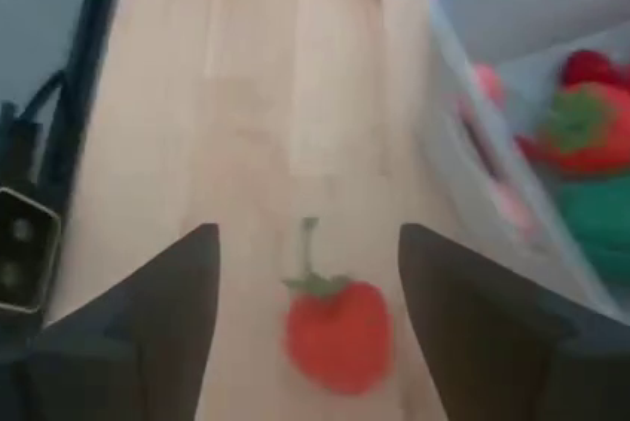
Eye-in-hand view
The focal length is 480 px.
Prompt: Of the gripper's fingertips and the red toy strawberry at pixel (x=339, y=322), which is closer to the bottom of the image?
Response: The red toy strawberry at pixel (x=339, y=322) is closer to the bottom edge than the gripper's fingertips.

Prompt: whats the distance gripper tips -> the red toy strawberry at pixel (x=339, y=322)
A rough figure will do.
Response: I estimate 7 centimeters.

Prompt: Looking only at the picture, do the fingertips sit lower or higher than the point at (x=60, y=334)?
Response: In the picture, the fingertips appear higher than the point at (x=60, y=334).

